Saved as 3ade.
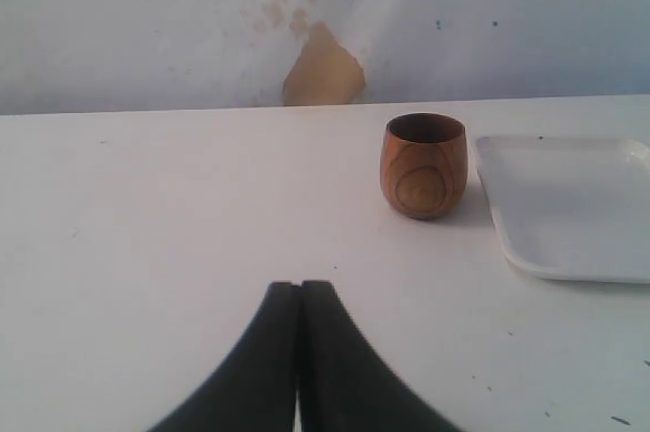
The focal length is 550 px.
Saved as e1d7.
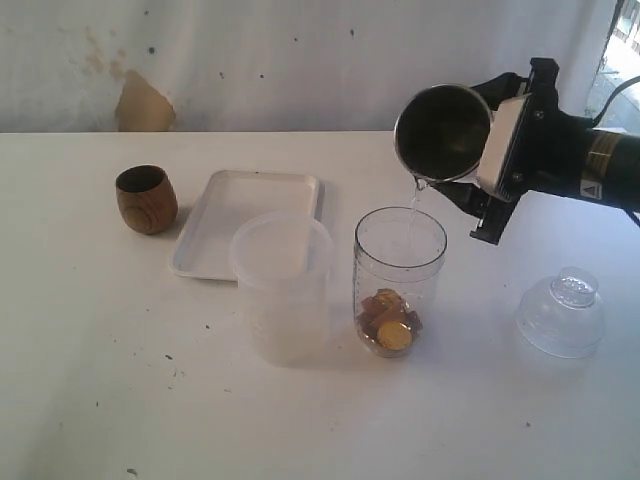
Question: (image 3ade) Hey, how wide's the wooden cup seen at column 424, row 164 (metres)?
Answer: 0.073 metres

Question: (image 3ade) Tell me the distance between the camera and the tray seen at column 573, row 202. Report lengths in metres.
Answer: 0.490 metres

